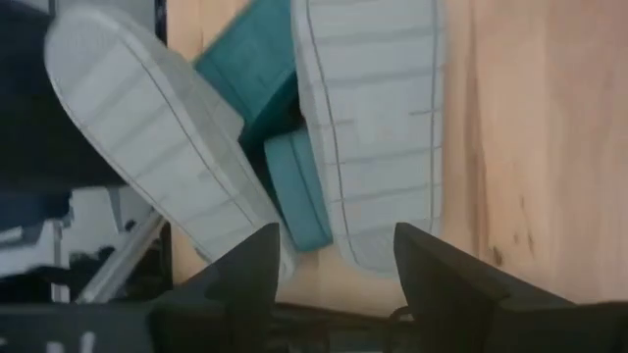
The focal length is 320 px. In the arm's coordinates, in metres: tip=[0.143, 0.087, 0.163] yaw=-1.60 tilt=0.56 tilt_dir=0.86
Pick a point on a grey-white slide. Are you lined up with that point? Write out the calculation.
Grey-white slide: at (369, 42)
Spot straight below the gripper: (402, 205)
Gap right in the image: about -0.015 m
Gap up in the image: about 0.100 m
Image right, in the arm's axes = (cos(yaw), sin(yaw)) = (cos(-1.60), sin(-1.60)) = (-0.029, -1.000)
Image up, in the arm's axes = (-sin(yaw), cos(yaw)) = (1.000, -0.029)
Move = gap right * image right + gap up * image up = -0.015 * (-0.029, -1.000) + 0.100 * (1.000, -0.029) = (0.100, 0.012) m
New position = tip + move = (0.143, 0.087) + (0.100, 0.012) = (0.243, 0.099) m
Distance to move = sqrt(0.100^2 + 0.012^2) = 0.101 m
Lined up (within 0.02 m)? 0.101 >= 0.02, so no
